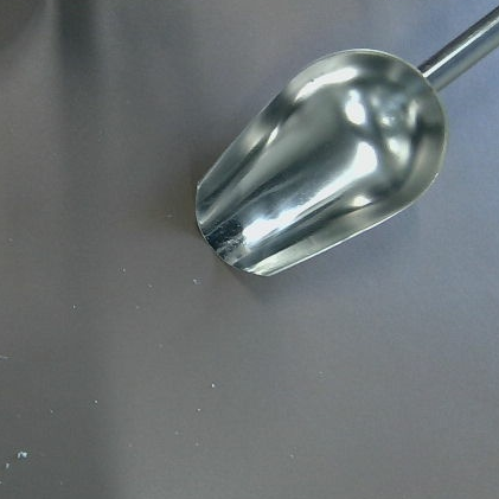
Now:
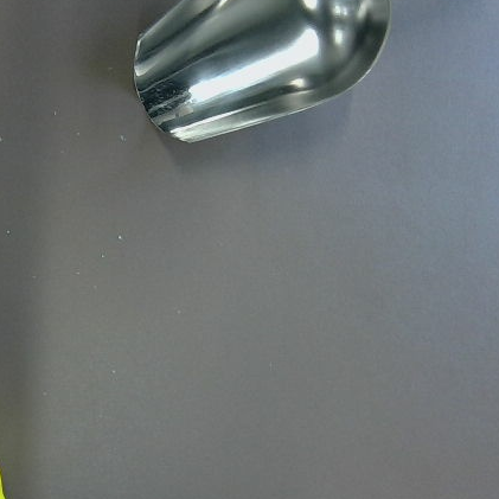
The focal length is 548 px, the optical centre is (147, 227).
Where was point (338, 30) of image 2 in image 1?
[391, 139]
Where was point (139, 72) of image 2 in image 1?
[201, 220]
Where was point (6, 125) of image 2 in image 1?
[77, 291]
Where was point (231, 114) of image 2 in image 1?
[301, 241]
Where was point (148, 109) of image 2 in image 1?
[217, 249]
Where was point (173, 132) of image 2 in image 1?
[247, 268]
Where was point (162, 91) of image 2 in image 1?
[227, 230]
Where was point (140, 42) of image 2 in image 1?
[198, 189]
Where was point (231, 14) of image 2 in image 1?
[282, 147]
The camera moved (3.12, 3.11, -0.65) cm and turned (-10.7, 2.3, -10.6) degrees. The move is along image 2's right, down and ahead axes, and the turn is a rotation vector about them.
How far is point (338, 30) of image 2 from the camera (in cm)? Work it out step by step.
Same point in image 1: (391, 139)
Lens distortion: small
Corrected for the turn = (391, 139) rotated by (10.7, -2.3, 10.6) degrees = (396, 79)
Disparity in x = 396 - 338 = 58 px
Pixels from centre = 396 - 147 = 249 px
Depth = (focal length * move right - pixels from centre * move ahead) / disparity = (548 * 3.12 - 249 * (-0.65)) / 58 = (1709.76 - (-161.85)) / 58 = 1871.61 / 58 = 32.3 cm
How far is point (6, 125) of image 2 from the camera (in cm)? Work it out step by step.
Same point in image 1: (77, 291)
Lens distortion: small
Corrected for the turn = (77, 291) rotated by (10.7, -2.3, 10.6) degrees = (54, 173)
Disparity in x = 54 - 6 = 48 px
Pixels from centre = 54 - 147 = -93 px
Depth = (focal length * move right - pixels from centre * move ahead) / disparity = (548 * 3.12 - (-93) * (-0.65)) / 48 = (1709.76 - 60.45) / 48 = 1649.31 / 48 = 34.4 cm
